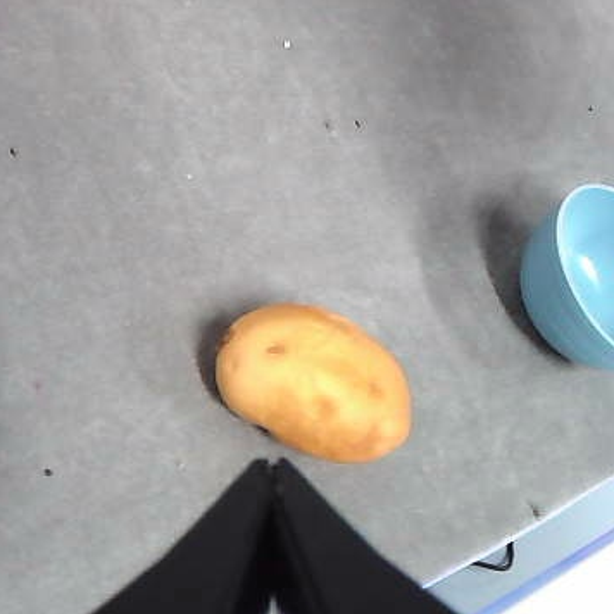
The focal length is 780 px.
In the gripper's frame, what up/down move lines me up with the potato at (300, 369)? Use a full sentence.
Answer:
The up/down move of the end effector in its own frame that lines it up with the potato at (300, 369) is 2.6 in down.
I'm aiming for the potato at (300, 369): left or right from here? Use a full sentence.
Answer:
In this image, the potato at (300, 369) sits on the gripper's right.
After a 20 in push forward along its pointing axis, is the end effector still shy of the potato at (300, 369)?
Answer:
No.
